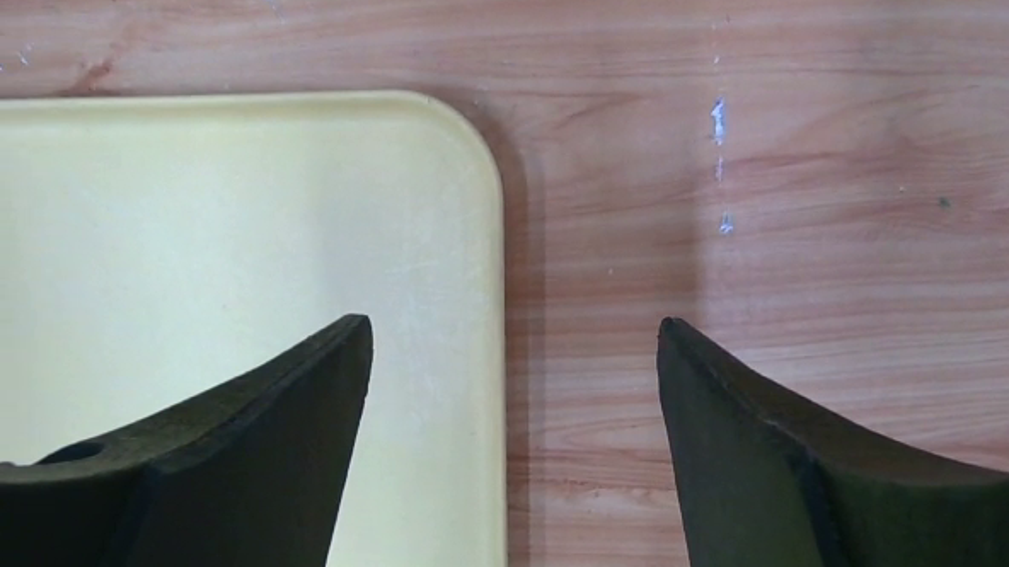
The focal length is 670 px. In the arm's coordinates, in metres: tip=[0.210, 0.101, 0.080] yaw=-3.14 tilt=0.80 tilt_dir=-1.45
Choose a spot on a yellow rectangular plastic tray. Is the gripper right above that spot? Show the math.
Yellow rectangular plastic tray: at (183, 235)
Where the gripper would land: (546, 294)
Offset right in the image ≈ -0.127 m
Offset up in the image ≈ 0.018 m
Image right, in the arm's axes = (cos(yaw), sin(yaw)) = (cos(-3.14), sin(-3.14)) = (-1.000, -0.002)
Image up, in the arm's axes = (-sin(yaw), cos(yaw)) = (0.002, -1.000)
Move = offset right · image right + offset up · image up = -0.127 · (-1.000, -0.002) + 0.018 · (0.002, -1.000) = (0.127, -0.018) m
New position = tip + move = (0.210, 0.101) + (0.127, -0.018) = (0.337, 0.083) m
Length of the move = √(0.127² + (-0.018)²) = 0.128 m
Lined up (within 0.02 m)? 0.128 ≥ 0.02, so no
